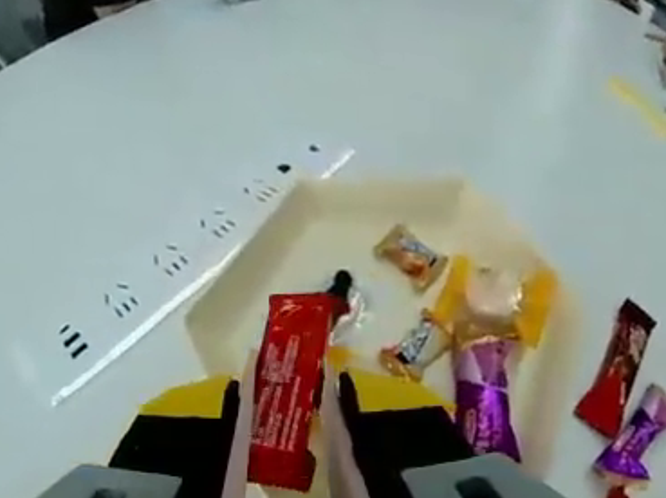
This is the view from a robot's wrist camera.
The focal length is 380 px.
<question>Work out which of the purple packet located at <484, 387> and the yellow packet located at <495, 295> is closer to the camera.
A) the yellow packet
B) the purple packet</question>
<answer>B</answer>
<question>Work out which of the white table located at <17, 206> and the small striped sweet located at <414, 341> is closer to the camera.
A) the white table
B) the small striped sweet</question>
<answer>B</answer>
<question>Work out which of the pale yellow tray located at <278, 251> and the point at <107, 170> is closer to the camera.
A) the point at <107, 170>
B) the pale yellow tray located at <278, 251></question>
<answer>B</answer>
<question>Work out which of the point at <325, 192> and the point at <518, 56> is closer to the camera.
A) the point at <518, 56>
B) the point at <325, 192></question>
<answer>B</answer>
